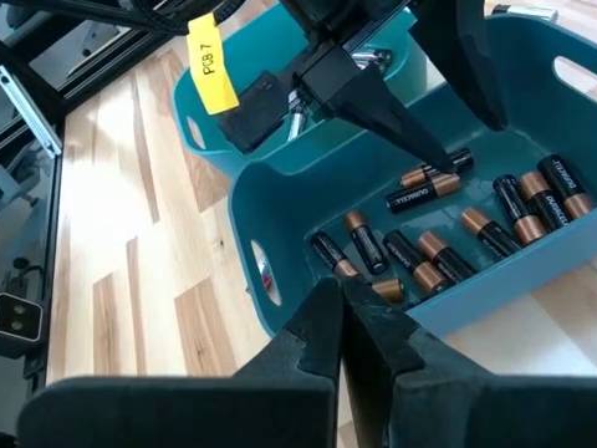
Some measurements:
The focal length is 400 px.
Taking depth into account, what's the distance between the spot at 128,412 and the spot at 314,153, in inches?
11.4 in.

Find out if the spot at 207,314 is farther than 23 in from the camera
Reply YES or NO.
NO.

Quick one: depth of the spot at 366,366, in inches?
3.0 in.

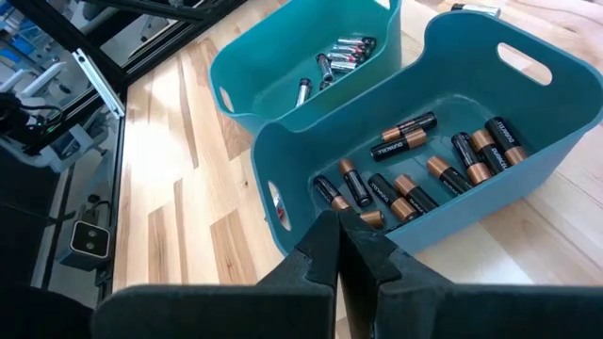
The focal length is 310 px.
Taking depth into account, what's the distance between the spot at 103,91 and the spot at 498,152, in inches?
26.6 in.

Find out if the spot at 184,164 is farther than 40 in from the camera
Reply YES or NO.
NO.

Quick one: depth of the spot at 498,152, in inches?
9.0 in.

